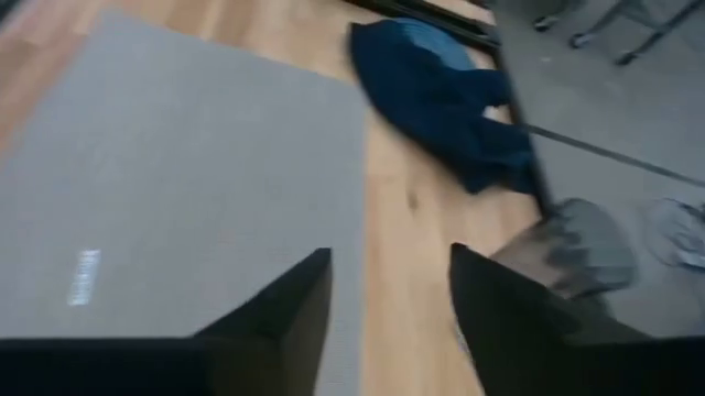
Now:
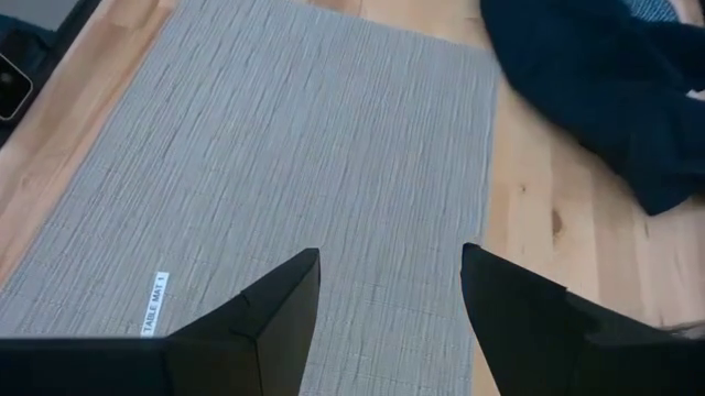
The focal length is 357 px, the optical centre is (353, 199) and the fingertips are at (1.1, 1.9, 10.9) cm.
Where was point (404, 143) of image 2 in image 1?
[297, 149]
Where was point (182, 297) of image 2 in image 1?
[109, 271]
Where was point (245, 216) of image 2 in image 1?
[164, 203]
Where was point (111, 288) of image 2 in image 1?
[40, 264]
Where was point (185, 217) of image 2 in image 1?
[110, 204]
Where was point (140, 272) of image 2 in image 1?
[68, 250]
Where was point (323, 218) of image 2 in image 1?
[234, 204]
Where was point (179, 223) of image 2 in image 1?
[104, 210]
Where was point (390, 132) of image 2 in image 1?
[284, 141]
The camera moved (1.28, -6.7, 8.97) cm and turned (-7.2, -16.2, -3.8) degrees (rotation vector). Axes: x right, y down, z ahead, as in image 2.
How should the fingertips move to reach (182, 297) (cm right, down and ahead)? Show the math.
Match in image 1: (109, 271)
Lens distortion: small
Without the rotation = (109, 271) rotated by (7.2, 16.2, 3.8) degrees = (236, 208)
Parallax in y = 208 - 297 = -89 px
Pixels from centre = 208 - 199 = 9 px
Depth = (focal length * move down - pixels from centre * move ahead) / parallax = (357 * (-6.7) - 9 * 8.97) / (-89) = (-2391.9 - 80.73) / (-89) = -2472.63 / (-89) = 27.8 cm
Right of the camera ~ -13.5 cm
Down from the camera ~ 7.7 cm
Offset = (right, down, depth) - fingertips = (-13.5, 7.7, 27.8) - (1.1, 1.9, 10.9) = (-14.6, 5.8, 16.9) cm
If I closed now, would that point be between the fingertips? no
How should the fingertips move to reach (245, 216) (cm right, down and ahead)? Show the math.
Match in image 1: (164, 203)
Lens distortion: small
Without the rotation = (164, 203) rotated by (7.2, 16.2, 3.8) degrees = (280, 151)
Parallax in y = 151 - 216 = -65 px
Pixels from centre = 151 - 199 = -48 px
Depth = (focal length * move down - pixels from centre * move ahead) / parallax = (357 * (-6.7) - (-48) * 8.97) / (-65) = (-2391.9 - (-430.56)) / (-65) = -1961.34 / (-65) = 30.2 cm
Right of the camera = (x - centre x) * depth / focal length = (245 - 353) * 30.2 / 357 = -9.1 cm
Down from the camera = (y - centre y) * depth / focal length = (216 - 199) * 30.2 / 357 = 1.4 cm
Offset = (right, down, depth) - fingertips = (-9.1, 1.4, 30.2) - (1.1, 1.9, 10.9) = (-10.2, -0.5, 19.3) cm
If I closed now, would that point be between the fingertips? no
